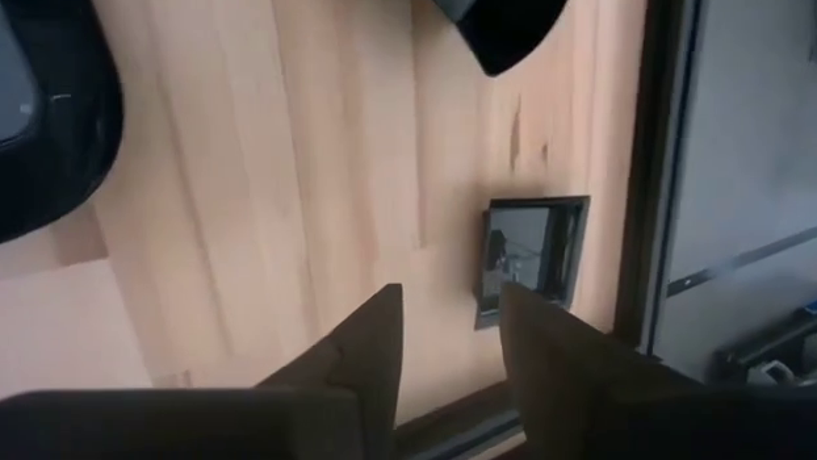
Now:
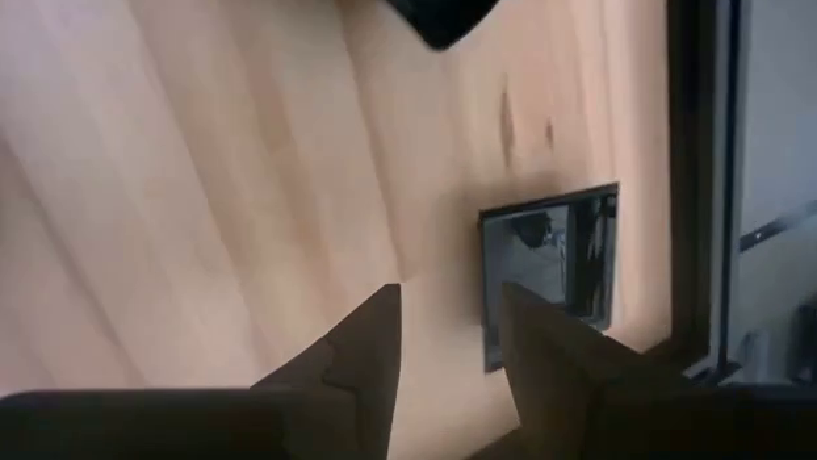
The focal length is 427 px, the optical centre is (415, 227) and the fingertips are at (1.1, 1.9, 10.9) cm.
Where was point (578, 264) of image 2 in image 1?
[552, 255]
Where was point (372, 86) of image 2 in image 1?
[426, 91]
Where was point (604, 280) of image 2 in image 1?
[571, 271]
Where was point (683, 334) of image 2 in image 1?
[624, 323]
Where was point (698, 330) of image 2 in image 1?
[634, 323]
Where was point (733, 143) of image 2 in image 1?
[676, 179]
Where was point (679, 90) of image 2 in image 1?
[642, 131]
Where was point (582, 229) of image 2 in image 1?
[558, 228]
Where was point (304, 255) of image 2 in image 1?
[351, 208]
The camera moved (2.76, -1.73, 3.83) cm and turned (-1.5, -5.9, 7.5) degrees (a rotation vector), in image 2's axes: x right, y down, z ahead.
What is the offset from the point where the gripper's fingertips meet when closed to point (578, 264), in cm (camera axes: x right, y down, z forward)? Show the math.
Same point in image 1: (552, 255)
Lens distortion: small
With the camera's turn undone = (552, 255) rotated by (1.5, 5.9, -7.5) degrees = (604, 223)
Parallax in y = 223 - 264 = -41 px
Pixels from centre = 223 - 227 = -4 px
Depth = (focal length · move down - pixels from centre · move ahead) / parallax = (427 · (-1.73) - (-4) · 3.83) / (-41) = (-738.71 - (-15.32)) / (-41) = -723.39 / (-41) = 17.6 cm
Right of the camera = (x - centre x) · depth / focal length = (578 - 415) · 17.6 / 427 = 6.7 cm
Down from the camera = (y - centre y) · depth / focal length = (264 - 227) · 17.6 / 427 = 1.5 cm
Offset = (right, down, depth) - fingertips = (6.7, 1.5, 17.6) - (1.1, 1.9, 10.9) = (5.6, -0.4, 6.7) cm
Between the fingers? no
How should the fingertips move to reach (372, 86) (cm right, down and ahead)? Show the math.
Same point in image 1: (426, 91)
Lens distortion: small
With the camera's turn undone = (426, 91) rotated by (1.5, 5.9, -7.5) degrees = (452, 75)
Parallax in x = 452 - 372 = 80 px
Pixels from centre = 452 - 415 = 37 px
Depth = (focal length · move right - pixels from centre · move ahead) / parallax = (427 · 2.76 - 37 · 3.83) / 80 = (1178.52 - 141.71) / 80 = 1036.81 / 80 = 13.0 cm
Right of the camera = (x - centre x) · depth / focal length = (372 - 415) · 13.0 / 427 = -1.3 cm
Down from the camera = (y - centre y) · depth / focal length = (86 - 227) · 13.0 / 427 = -4.3 cm
Offset = (right, down, depth) - fingertips = (-1.3, -4.3, 13.0) - (1.1, 1.9, 10.9) = (-2.4, -6.2, 2.1) cm
Between the fingers? no
